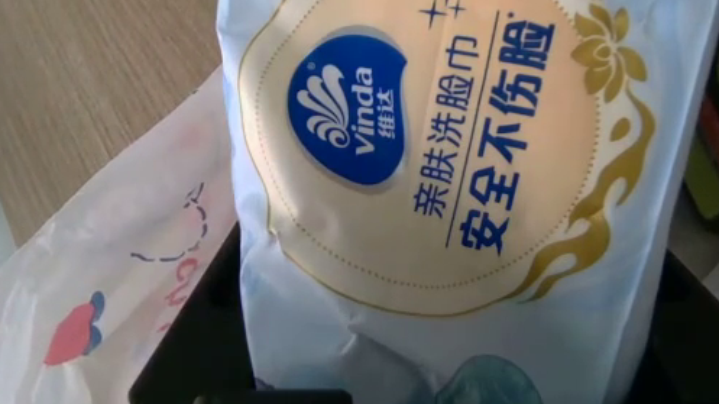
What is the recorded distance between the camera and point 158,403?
71mm

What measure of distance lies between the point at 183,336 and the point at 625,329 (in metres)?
0.071

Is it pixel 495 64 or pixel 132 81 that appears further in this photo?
pixel 132 81

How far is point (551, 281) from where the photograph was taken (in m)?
0.069

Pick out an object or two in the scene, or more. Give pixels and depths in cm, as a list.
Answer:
- pack (456, 174): 6.9 cm

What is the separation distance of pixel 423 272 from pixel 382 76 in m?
0.030

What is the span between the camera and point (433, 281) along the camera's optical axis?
7.1cm

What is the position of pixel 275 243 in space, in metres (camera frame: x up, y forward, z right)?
(-0.006, 0.074, -0.013)

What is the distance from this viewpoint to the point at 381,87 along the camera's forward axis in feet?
0.229

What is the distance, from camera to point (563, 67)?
0.064 m

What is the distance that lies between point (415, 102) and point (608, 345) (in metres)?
0.046

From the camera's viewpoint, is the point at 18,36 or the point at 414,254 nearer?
the point at 414,254

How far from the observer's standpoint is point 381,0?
6.7cm

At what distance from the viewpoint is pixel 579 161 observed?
0.213 feet

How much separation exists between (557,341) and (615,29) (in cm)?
4.5

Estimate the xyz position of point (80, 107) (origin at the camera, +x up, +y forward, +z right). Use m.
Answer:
(0.055, 0.282, -0.163)

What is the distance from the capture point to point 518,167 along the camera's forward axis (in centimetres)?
6.7
